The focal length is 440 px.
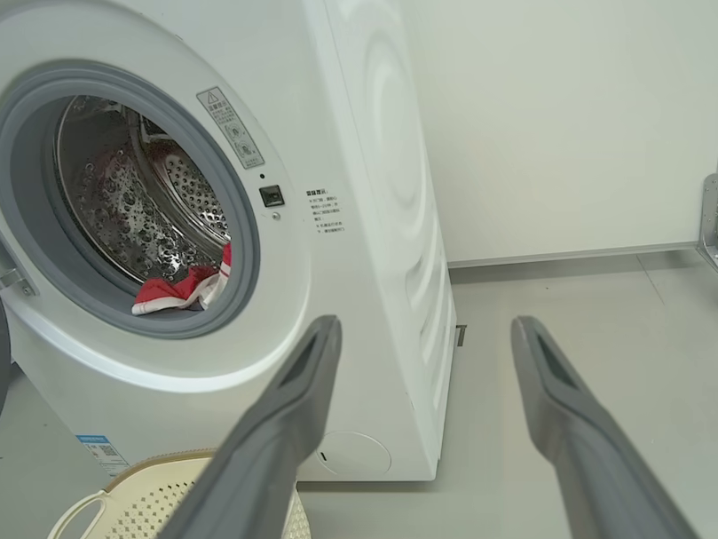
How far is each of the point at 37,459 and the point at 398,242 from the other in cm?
93.7

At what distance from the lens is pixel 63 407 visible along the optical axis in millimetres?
707

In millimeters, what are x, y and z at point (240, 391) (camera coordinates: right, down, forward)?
(-158, 162, 598)

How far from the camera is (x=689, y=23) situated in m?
0.770

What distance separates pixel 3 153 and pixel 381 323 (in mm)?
460

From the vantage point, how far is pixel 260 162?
46.7cm

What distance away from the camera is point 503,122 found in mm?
933

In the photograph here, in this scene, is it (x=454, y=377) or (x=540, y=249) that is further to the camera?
(x=540, y=249)

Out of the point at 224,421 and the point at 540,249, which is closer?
the point at 224,421

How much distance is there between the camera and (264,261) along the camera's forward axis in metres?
0.520

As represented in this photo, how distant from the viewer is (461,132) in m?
0.964

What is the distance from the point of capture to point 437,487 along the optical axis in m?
0.633

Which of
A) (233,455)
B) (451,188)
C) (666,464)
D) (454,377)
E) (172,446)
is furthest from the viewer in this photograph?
(451,188)

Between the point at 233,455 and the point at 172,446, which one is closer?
the point at 233,455

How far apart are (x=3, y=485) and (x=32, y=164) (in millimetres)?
723

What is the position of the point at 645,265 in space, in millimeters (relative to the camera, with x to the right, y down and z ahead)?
(732, -17, 1063)

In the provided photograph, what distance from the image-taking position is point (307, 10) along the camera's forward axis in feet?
1.256

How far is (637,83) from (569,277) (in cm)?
45.9

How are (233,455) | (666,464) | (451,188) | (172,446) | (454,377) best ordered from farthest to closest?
(451,188), (454,377), (172,446), (666,464), (233,455)

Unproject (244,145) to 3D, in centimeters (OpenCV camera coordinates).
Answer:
(-11.1, -12.1, 46.3)

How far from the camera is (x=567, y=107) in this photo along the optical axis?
0.889 metres

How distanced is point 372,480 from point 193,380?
0.298 metres

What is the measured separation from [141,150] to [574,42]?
2.571 feet
